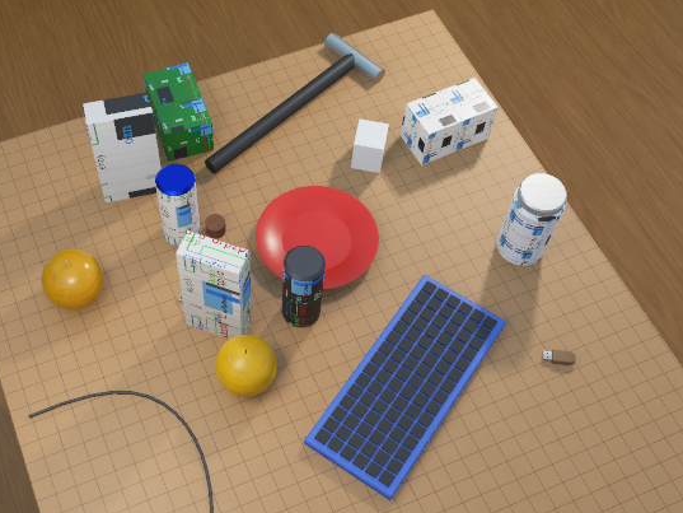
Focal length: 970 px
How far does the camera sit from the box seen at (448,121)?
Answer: About 4.7 feet from the camera.
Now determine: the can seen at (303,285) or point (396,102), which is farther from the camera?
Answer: Point (396,102) is further away.
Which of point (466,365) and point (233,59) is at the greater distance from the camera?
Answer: That's point (233,59).
